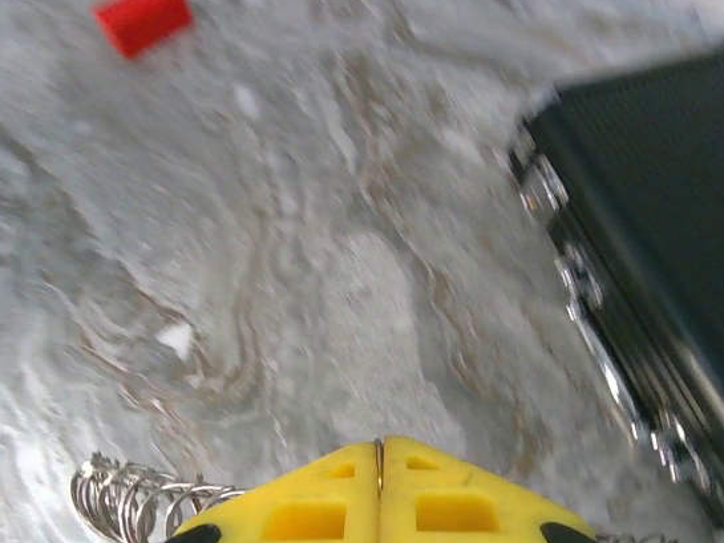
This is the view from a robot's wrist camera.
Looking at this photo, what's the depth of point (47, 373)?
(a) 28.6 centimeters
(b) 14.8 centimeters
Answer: a
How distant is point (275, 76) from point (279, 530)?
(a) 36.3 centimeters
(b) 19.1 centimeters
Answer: a
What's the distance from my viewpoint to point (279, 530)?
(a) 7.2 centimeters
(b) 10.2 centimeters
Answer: a
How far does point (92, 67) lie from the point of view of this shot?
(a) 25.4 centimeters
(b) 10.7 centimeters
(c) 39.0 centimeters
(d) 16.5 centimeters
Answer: c
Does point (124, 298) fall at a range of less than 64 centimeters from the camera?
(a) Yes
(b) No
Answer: a
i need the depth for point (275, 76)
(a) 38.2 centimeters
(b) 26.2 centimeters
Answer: a
